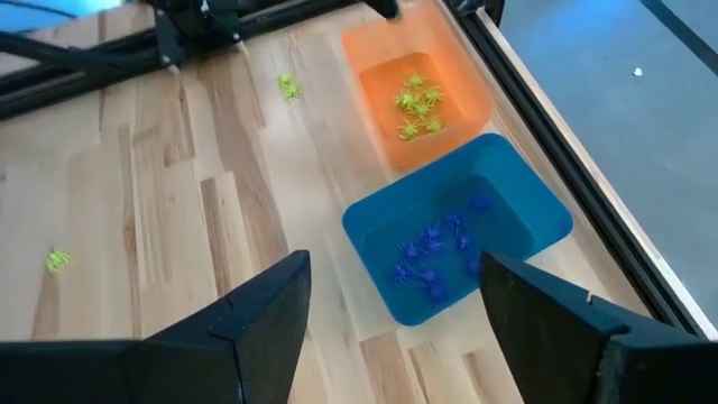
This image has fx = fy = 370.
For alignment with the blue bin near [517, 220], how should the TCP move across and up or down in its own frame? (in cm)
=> Move the gripper 15.3 centimeters to the right and 10.2 centimeters down.
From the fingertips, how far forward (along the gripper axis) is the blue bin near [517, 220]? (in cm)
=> It's 26.6 centimeters.
